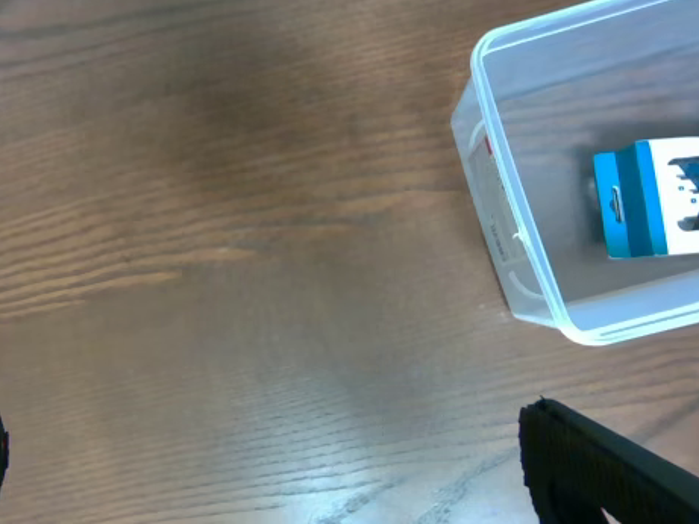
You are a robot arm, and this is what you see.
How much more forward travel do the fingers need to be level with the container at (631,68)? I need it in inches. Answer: Roughly 12.8 inches
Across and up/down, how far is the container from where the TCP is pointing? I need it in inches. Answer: Right: 10.5 inches and up: 1.4 inches
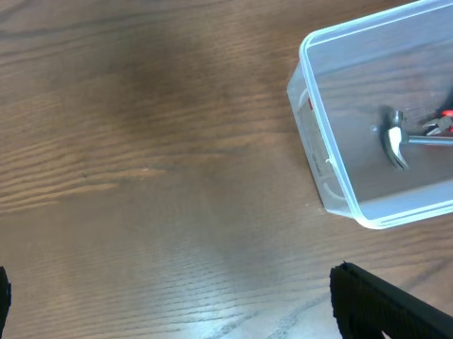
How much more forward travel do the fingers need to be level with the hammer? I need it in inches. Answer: Roughly 10.5 inches
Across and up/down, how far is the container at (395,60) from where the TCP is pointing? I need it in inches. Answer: Right: 10.3 inches and up: 1.2 inches
